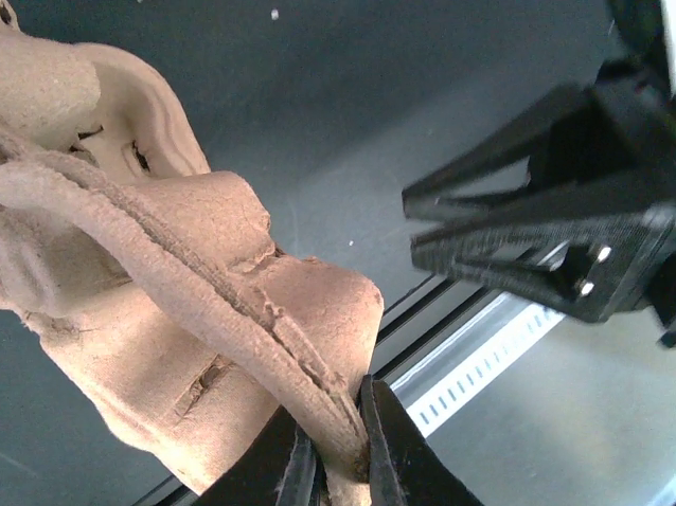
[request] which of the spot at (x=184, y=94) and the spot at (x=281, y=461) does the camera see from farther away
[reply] the spot at (x=184, y=94)
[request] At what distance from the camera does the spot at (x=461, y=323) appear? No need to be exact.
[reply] ~0.36 m
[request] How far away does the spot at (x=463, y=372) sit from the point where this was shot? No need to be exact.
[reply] ~0.37 m
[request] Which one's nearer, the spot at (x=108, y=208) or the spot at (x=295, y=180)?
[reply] the spot at (x=108, y=208)
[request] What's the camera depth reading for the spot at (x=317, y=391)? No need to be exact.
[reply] ~0.08 m
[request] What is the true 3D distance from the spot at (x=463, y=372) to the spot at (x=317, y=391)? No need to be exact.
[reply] ~0.33 m
